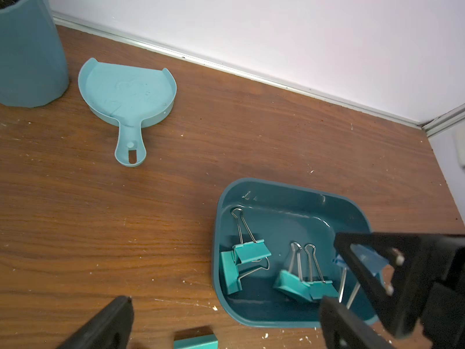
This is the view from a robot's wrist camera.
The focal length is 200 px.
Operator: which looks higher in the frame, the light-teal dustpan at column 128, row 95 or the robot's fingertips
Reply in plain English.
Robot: In the frame, the light-teal dustpan at column 128, row 95 appears higher than the robot's fingertips.
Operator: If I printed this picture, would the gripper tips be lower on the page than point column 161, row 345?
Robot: No.
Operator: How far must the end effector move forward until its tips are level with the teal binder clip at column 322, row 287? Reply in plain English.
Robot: Estimated 6 inches.
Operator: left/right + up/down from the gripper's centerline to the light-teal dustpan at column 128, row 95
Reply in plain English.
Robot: 6 inches to the left and 3 inches up to line up with the light-teal dustpan at column 128, row 95.
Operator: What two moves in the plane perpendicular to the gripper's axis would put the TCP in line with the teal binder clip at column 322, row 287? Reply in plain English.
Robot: The in-plane displacement from the gripper axis to the teal binder clip at column 322, row 287 amounts to 6 inches to the right and 7 inches down.
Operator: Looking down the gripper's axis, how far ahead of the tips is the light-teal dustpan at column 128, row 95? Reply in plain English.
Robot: 11 inches from the fingertips.
